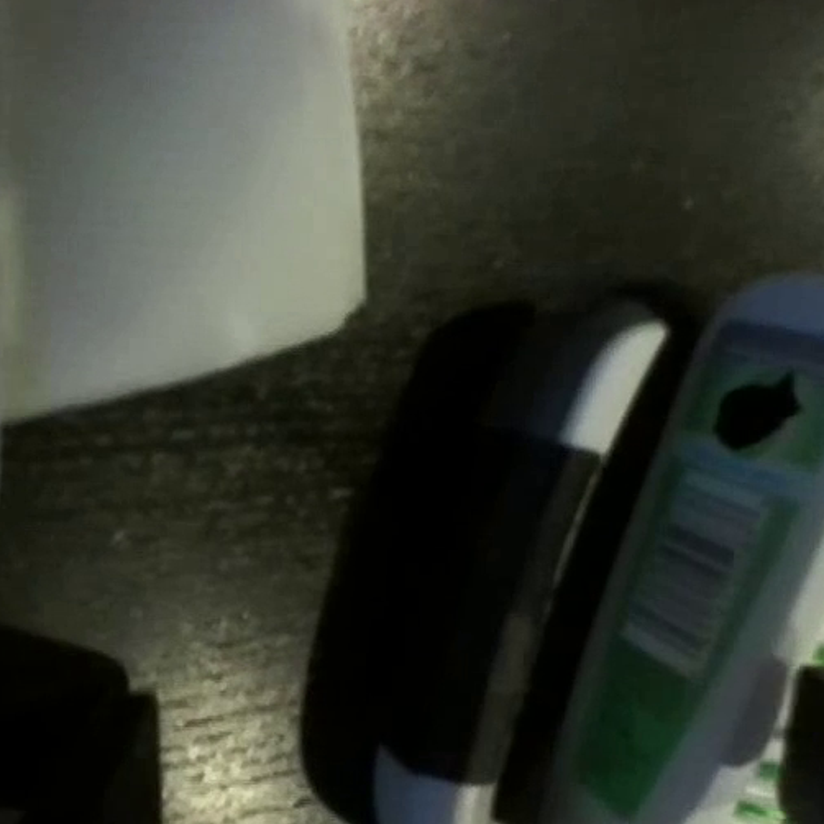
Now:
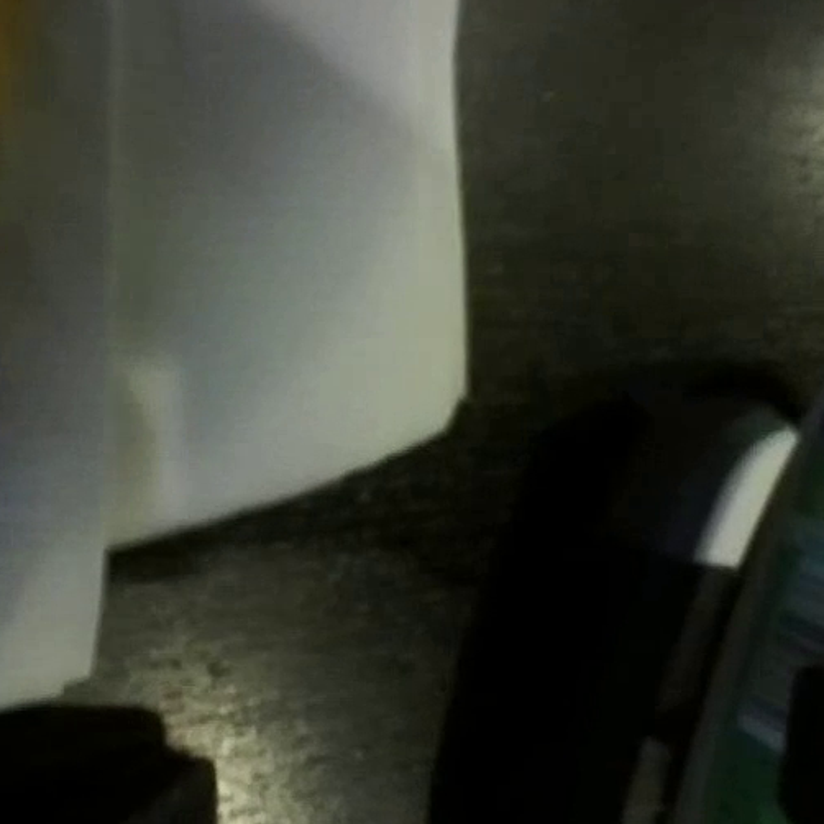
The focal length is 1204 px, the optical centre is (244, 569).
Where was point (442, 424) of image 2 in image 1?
[336, 326]
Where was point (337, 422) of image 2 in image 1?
[229, 313]
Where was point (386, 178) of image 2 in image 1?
[275, 81]
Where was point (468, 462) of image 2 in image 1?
[370, 366]
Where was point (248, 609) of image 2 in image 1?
[148, 490]
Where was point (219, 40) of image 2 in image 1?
out of view
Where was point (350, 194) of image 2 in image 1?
[240, 95]
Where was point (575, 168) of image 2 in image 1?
[470, 83]
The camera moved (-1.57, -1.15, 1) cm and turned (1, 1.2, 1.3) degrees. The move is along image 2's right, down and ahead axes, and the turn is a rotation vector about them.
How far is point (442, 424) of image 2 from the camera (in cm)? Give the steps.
In image 1: (336, 326)
Lens distortion: small
Corrected for the turn = (336, 326) rotated by (-1, -1.2, -1.3) degrees = (305, 346)
Disparity in x = 305 − 442 = -137 px
Pixels from centre = 305 − 244 = 61 px
Depth = (focal length × move right − pixels from centre × move ahead) / disparity = (1204 × (-1.57) − 61 × 1) / (-137) = (-1890.28 − 61) / (-137) = -1951.28 / (-137) = 14.2 cm
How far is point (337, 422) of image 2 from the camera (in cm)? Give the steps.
In image 1: (229, 313)
Lens distortion: small
Corrected for the turn = (229, 313) rotated by (-1, -1.2, -1.3) degrees = (198, 335)
Disparity in x = 198 − 337 = -139 px
Pixels from centre = 198 − 244 = -46 px
Depth = (focal length × move right − pixels from centre × move ahead) / disparity = (1204 × (-1.57) − (-46) × 1) / (-139) = (-1890.28 − (-46)) / (-139) = -1844.28 / (-139) = 13.3 cm
